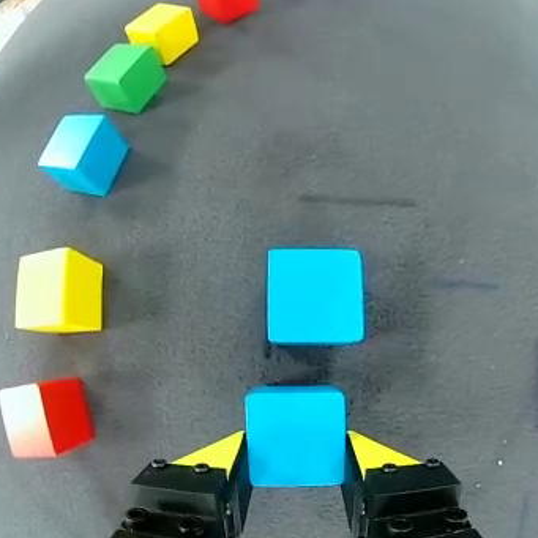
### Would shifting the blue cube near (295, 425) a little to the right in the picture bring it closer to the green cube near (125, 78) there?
no

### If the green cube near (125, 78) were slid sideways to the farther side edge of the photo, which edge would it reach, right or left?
right

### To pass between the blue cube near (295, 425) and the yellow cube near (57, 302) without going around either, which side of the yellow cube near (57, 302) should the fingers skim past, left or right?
right

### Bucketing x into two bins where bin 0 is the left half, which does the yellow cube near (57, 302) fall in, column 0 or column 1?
column 0

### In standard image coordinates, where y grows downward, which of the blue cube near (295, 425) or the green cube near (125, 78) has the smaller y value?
the green cube

